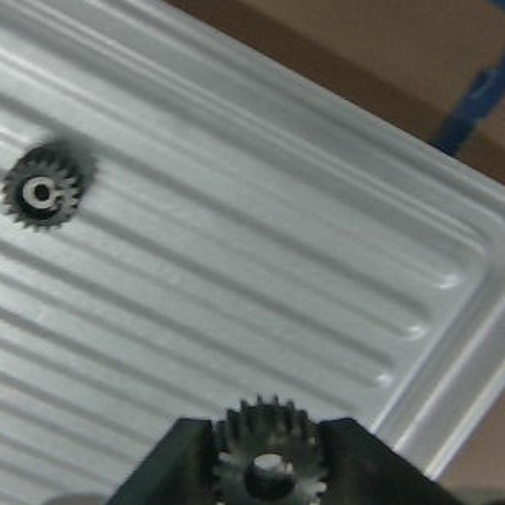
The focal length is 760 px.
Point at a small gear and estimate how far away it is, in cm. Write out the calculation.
Pixel: (45, 181)
Edges: (15, 218), (74, 159)
Size in the image = sqrt((74 - 15)**2 + (218 - 159)**2) = 83 px
Real size ~ 2.3 cm
Distance = focal length * real size / size in the image = 760 * 2.3 / 83 = 21.1 cm
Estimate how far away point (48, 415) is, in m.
0.243
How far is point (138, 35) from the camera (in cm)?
20.9
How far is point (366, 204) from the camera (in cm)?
22.5
